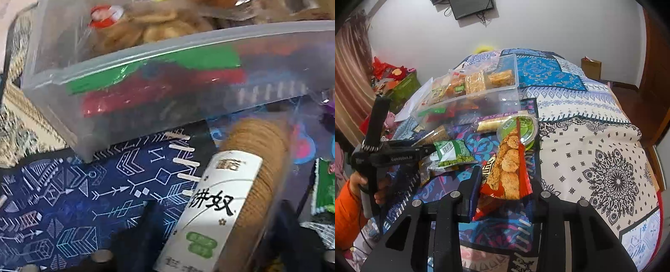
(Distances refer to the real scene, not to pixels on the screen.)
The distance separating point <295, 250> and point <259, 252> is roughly 2.1cm.
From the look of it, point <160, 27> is 11.7cm from the camera.
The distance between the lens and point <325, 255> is 6.5cm.
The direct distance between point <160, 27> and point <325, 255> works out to 11.7cm.
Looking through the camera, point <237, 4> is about 13.4cm away.
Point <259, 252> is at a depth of 9.1cm.
